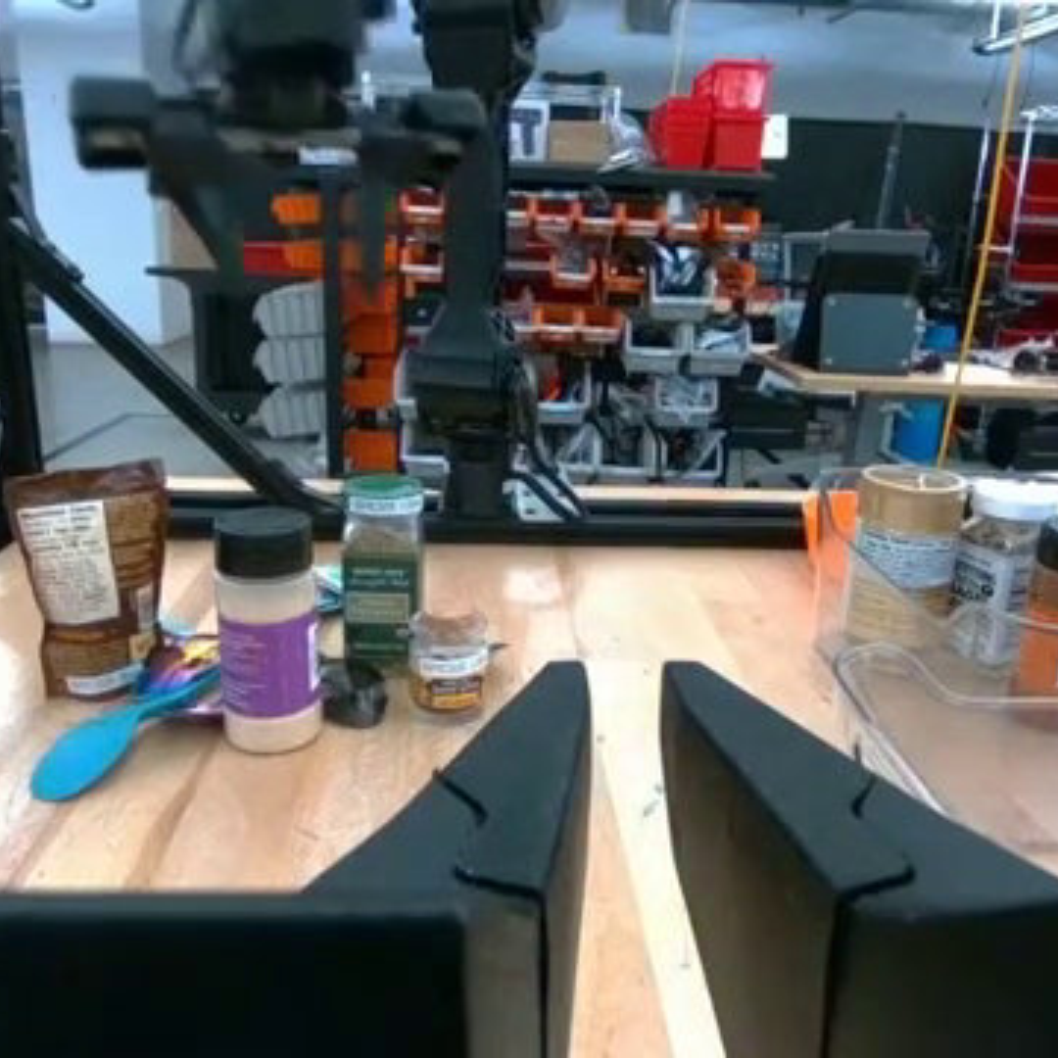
A gripper closing on the small spice jar at pixel column 451, row 650 needs an opening of about 1.6 inches.
The range from the camera to the black lid at pixel column 263, row 539 is 16.5 inches.
Between the black lid at pixel column 263, row 539 and the small spice jar at pixel column 451, row 650, the distance is 4.3 inches.
The camera sees the small spice jar at pixel column 451, row 650 at a depth of 18.6 inches.
